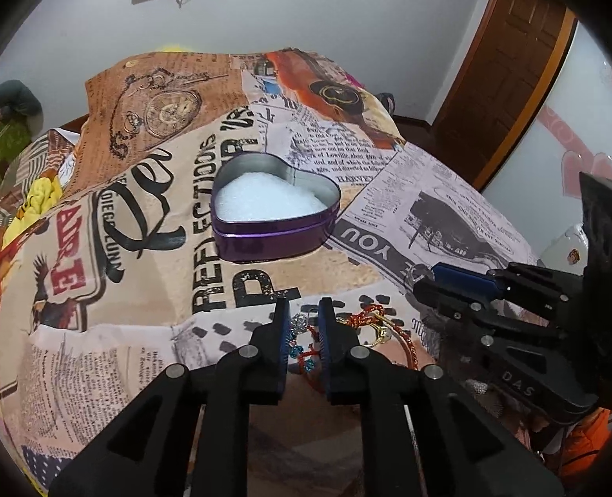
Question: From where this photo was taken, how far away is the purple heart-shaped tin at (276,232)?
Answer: 15.1 cm.

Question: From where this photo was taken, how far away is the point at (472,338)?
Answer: 9.5 cm.

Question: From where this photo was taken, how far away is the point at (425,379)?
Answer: 6.2 cm.

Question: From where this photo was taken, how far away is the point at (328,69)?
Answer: 56.1 cm.

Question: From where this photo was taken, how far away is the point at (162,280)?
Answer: 15.2 cm.

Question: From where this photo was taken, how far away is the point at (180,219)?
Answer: 18.4 cm.

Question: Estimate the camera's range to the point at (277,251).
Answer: Maybe 16.3 cm.

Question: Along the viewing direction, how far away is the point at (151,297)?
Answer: The point at (151,297) sits about 14.4 cm away.

